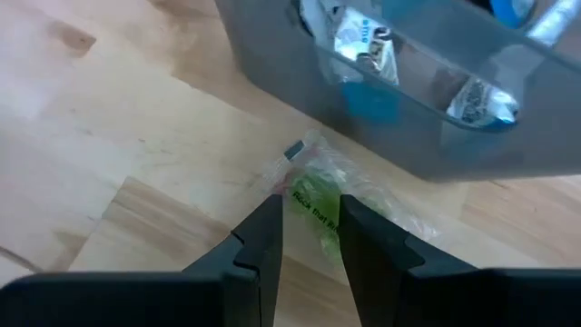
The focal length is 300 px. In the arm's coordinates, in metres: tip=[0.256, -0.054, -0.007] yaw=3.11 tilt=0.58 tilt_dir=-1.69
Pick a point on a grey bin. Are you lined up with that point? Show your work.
Grey bin: at (445, 150)
Going straight down, the gripper lands at: (316, 212)
Gap right in the picture ≈ 0.037 m
Gap up in the picture ≈ 0.018 m
Picture right, in the arm's axes = (cos(yaw), sin(yaw)) = (cos(3.11), sin(3.11)) = (-1.000, 0.032)
Picture up, in the arm's axes = (-sin(yaw), cos(yaw)) = (-0.032, -1.000)
Move = gap right * picture right + gap up * picture up = 0.037 * (-1.000, 0.032) + 0.018 * (-0.032, -1.000) = (-0.038, -0.017) m
New position = tip + move = (0.256, -0.054) + (-0.038, -0.017) = (0.218, -0.071) m
Length of the move = sqrt((-0.038)^2 + (-0.017)^2) = 0.042 m
Lined up (within 0.02 m)? 0.042 >= 0.02, so no
